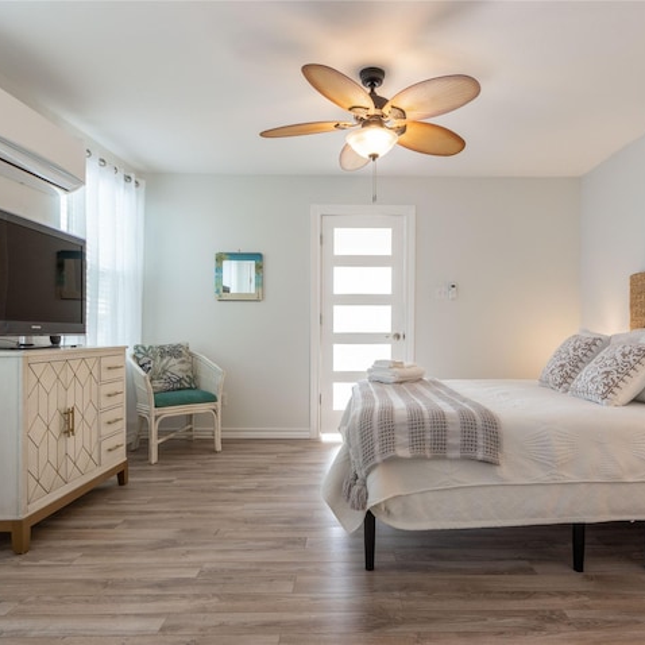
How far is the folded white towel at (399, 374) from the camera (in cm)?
292.6
